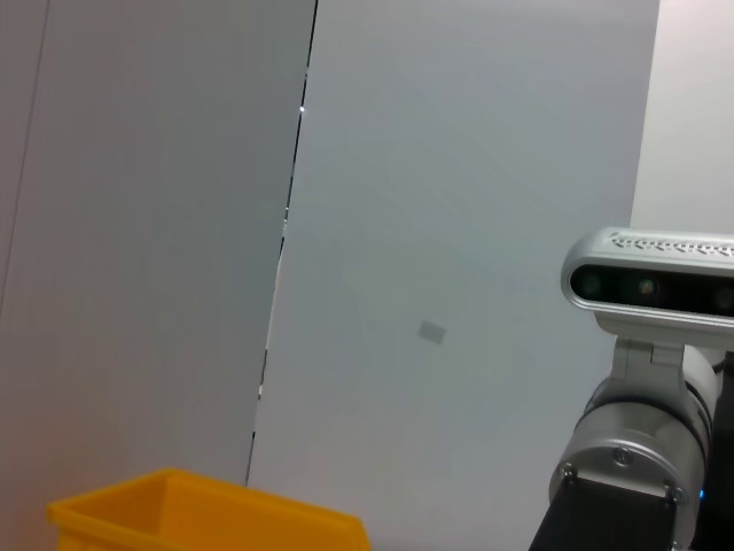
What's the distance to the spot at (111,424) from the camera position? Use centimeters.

60.0 cm

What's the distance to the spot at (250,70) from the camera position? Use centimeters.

73.8 cm

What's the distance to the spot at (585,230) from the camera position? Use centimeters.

78.0 cm

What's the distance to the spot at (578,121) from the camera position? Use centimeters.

78.6 cm

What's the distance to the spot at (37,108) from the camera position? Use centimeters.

48.9 cm

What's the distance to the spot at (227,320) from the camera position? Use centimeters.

75.5 cm

